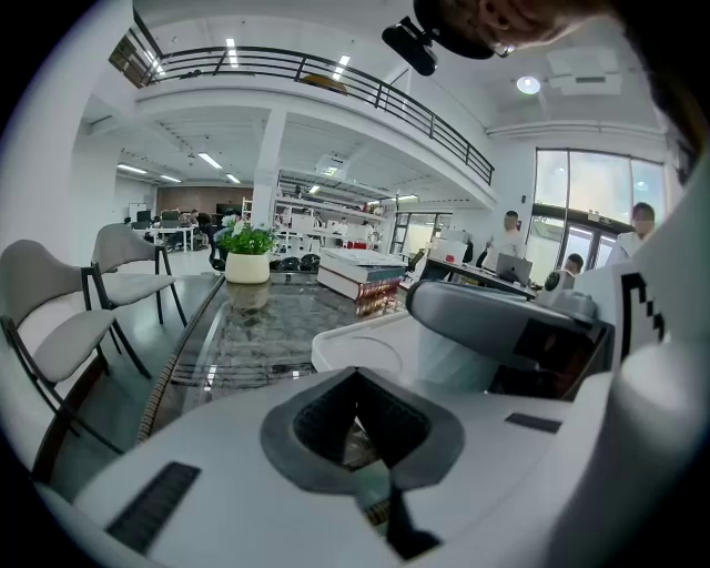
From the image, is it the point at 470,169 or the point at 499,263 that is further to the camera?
the point at 470,169

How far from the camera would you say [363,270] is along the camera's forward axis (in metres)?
0.418

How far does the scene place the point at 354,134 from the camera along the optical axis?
205.3cm

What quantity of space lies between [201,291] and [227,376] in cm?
224.5

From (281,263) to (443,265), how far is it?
1.677 metres

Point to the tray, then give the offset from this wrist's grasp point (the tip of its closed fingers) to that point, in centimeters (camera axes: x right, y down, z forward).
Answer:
(361,345), offset (0.1, 3.5, 12.7)

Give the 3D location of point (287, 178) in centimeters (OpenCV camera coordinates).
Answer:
(-111.0, -177.0, 238.0)

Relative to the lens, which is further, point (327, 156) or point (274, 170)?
point (327, 156)

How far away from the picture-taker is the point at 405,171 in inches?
135.99

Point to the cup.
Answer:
(450, 358)

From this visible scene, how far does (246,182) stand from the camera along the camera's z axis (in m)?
4.723

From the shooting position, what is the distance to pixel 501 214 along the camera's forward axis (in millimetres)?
3314

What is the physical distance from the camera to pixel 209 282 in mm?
1830

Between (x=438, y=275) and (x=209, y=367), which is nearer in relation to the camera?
(x=209, y=367)

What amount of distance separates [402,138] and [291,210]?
2132mm

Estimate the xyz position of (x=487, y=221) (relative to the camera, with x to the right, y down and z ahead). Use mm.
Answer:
(3548, -1718, 3653)

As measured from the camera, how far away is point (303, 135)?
2343 millimetres

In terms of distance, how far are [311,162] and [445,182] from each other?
3.260m

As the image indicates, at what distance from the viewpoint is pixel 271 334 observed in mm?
243
